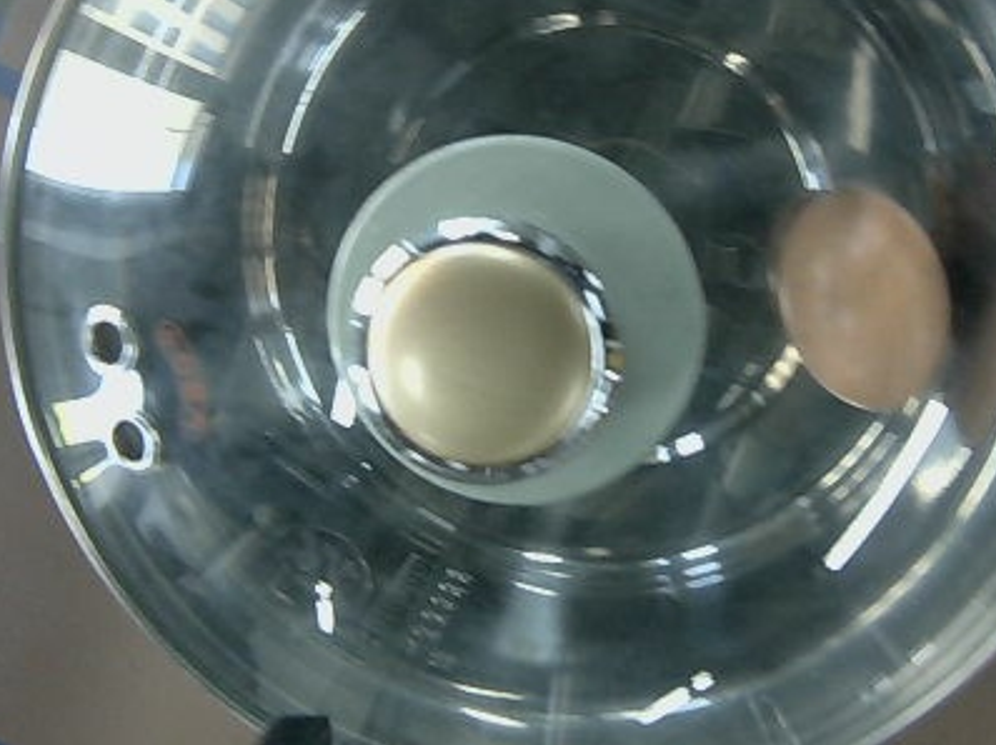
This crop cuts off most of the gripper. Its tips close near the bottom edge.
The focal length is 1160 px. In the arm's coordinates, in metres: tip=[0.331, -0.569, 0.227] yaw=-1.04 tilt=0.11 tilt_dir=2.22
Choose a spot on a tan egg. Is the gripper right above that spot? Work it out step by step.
Tan egg: pixel (862, 281)
Where the gripper would land: (703, 446)
Gap right in the image ≈ 0.040 m
Gap up in the image ≈ 0.051 m
Image right, in the arm's axes = (cos(yaw), sin(yaw)) = (cos(-1.04), sin(-1.04)) = (0.506, -0.862)
Image up, in the arm's axes = (-sin(yaw), cos(yaw)) = (0.862, 0.506)
Move = gap right × image right + gap up × image up = 0.040 × (0.506, -0.862) + 0.051 × (0.862, 0.506) = (0.064, -0.009) m
New position = tip + move = (0.331, -0.569) + (0.064, -0.009) = (0.395, -0.578) m
Length of the move = √(0.064² + (-0.009)²) = 0.065 m
Lined up (within 0.02 m)? 0.065 ≥ 0.02, so no
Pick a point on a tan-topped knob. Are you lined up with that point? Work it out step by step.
Tan-topped knob: pixel (481, 333)
Where the gripper would land: (703, 446)
Gap right in the image ≈ -0.032 m
Gap up in the image ≈ 0.052 m
Image right, in the arm's axes = (cos(yaw), sin(yaw)) = (cos(-1.04), sin(-1.04)) = (0.506, -0.862)
Image up, in the arm's axes = (-sin(yaw), cos(yaw)) = (0.862, 0.506)
Move = gap right × image right + gap up × image up = -0.032 × (0.506, -0.862) + 0.052 × (0.862, 0.506) = (0.029, 0.054) m
New position = tip + move = (0.331, -0.569) + (0.029, 0.054) = (0.360, -0.515) m
Length of the move = √(0.029² + 0.054²) = 0.061 m
Lined up (within 0.02 m)? 0.061 ≥ 0.02, so no
